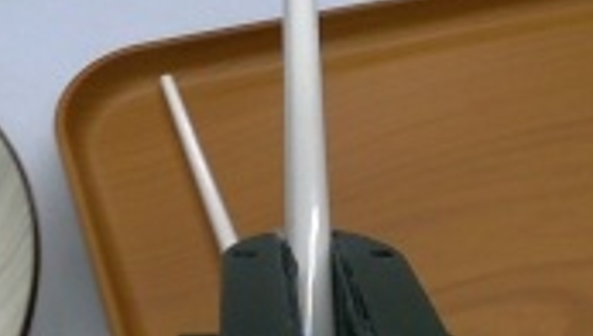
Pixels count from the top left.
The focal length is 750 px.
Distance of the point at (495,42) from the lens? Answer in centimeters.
28 centimeters
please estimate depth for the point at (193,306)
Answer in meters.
0.19 meters
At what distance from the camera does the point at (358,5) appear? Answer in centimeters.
27 centimeters
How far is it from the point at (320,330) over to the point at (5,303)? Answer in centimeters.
10 centimeters
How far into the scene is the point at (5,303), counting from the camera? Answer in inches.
6 inches
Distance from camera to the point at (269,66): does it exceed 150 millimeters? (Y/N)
Y
